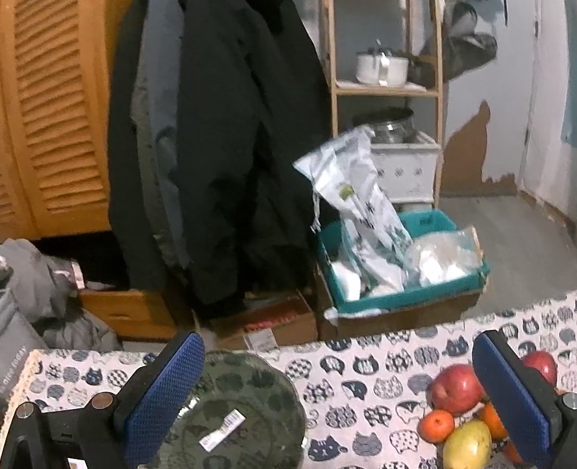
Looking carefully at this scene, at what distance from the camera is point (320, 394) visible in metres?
0.40

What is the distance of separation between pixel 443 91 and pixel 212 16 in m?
0.87

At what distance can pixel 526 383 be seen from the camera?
0.210 feet

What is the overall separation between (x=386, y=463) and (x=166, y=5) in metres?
0.86

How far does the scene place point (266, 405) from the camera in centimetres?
40.5

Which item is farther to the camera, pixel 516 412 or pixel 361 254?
pixel 361 254

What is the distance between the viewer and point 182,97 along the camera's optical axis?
0.54 meters

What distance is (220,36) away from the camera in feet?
1.72

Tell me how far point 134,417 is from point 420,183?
2.878ft

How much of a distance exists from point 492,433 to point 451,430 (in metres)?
0.06

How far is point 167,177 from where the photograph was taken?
1.964 feet

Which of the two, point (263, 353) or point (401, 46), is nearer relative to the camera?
point (263, 353)

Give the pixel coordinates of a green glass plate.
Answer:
(223, 436)

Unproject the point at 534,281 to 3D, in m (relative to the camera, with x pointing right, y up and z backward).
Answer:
(0.992, -0.193, -1.033)

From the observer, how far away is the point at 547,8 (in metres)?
1.02

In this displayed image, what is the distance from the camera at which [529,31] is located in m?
1.17

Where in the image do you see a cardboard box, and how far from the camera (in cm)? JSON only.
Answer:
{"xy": [265, 322], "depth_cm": 86.0}

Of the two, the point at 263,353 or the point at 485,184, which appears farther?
the point at 485,184

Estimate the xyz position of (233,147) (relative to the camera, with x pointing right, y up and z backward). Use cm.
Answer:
(-10.4, 15.9, -58.1)
